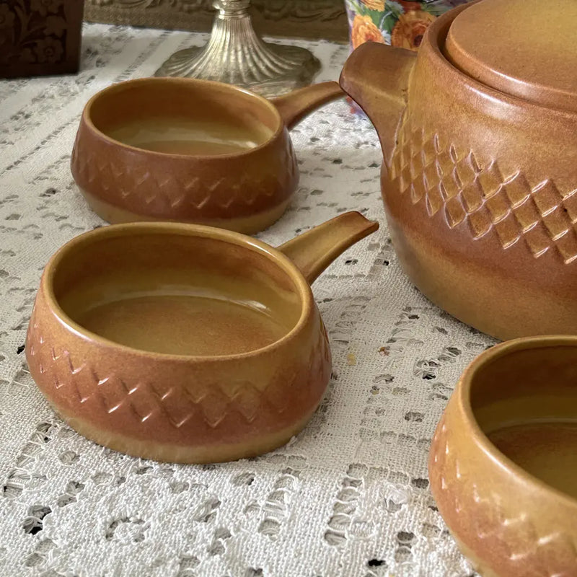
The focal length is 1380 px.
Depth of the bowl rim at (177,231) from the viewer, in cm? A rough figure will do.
60
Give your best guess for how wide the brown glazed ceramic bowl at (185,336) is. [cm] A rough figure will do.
12
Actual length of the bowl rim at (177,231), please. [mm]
112
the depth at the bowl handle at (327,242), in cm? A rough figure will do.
62
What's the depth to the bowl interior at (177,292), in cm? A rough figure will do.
61
